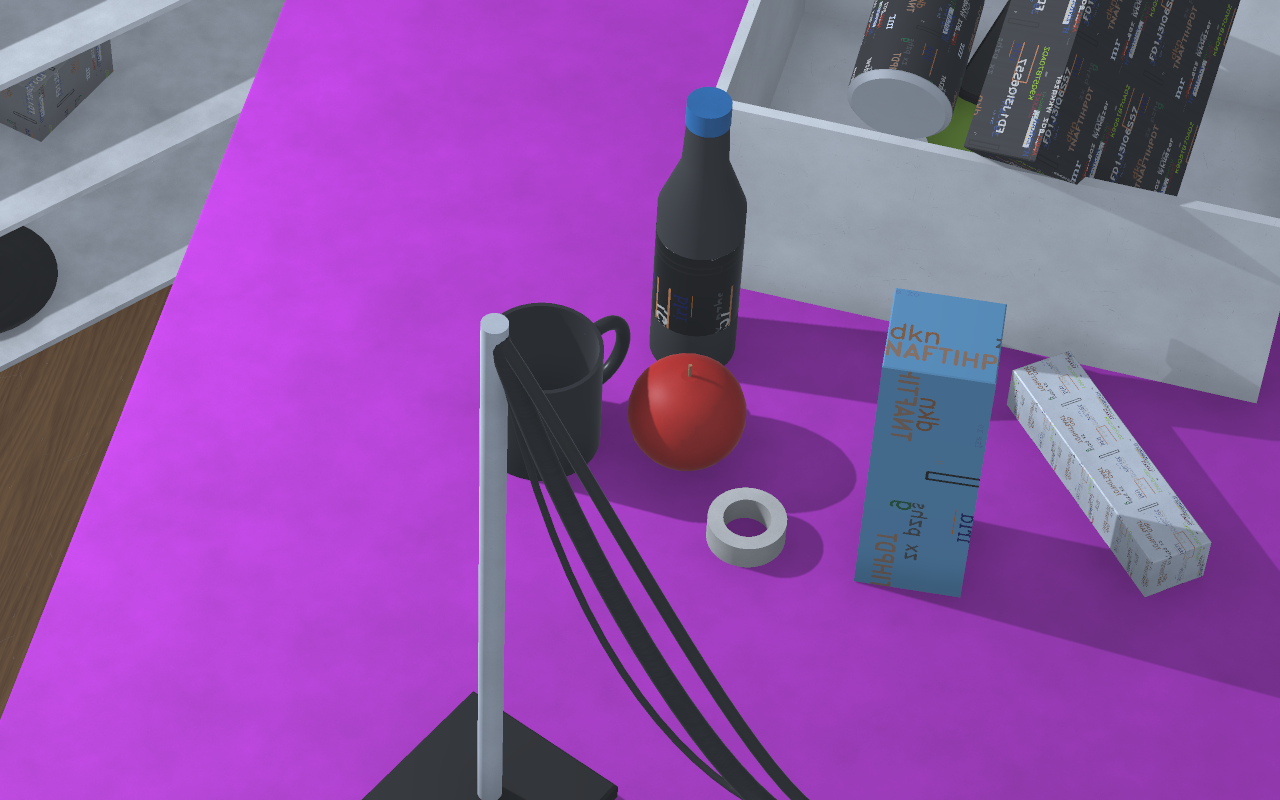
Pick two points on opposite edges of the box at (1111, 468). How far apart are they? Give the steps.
Real size ≈ 5.6 cm
Opposite edges: (1073, 497), (1141, 448)
Size in the image = sqrt((1141 - 1073)^2 + (497 - 448)^2) = 84 px
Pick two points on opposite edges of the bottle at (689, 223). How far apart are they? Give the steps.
Real size ≈ 5.9 cm
Opposite edges: (656, 221), (744, 228)
Size in the image = sqrt((744 - 656)^2 + (228 - 221)^2) = 88 px
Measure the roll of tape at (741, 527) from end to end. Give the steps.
Real size ≈ 5.2 cm
Opposite edges: (707, 527), (786, 527)
Size in the image = 786 - 707 = 79 px
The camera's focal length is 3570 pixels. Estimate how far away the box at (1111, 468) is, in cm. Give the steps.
Depth = focal length * real size / size in the image = 3570 * 5.6 / 84 = 238.0 cm
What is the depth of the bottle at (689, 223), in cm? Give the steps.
Depth = focal length * real size / size in the image = 3570 * 5.9 / 88 = 239.4 cm
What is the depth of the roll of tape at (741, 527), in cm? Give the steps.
Depth = focal length * real size / size in the image = 3570 * 5.2 / 79 = 235.0 cm
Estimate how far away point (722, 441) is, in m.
2.37
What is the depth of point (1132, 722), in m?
2.28
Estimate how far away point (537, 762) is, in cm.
222.5
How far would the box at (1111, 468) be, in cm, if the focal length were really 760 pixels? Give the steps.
Depth = focal length * real size / size in the image = 760 * 5.6 / 84 = 50.7 cm
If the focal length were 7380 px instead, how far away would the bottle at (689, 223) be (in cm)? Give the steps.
Depth = focal length * real size / size in the image = 7380 * 5.9 / 88 = 494.8 cm
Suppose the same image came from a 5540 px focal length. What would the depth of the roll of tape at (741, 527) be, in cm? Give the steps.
Depth = focal length * real size / size in the image = 5540 * 5.2 / 79 = 364.7 cm
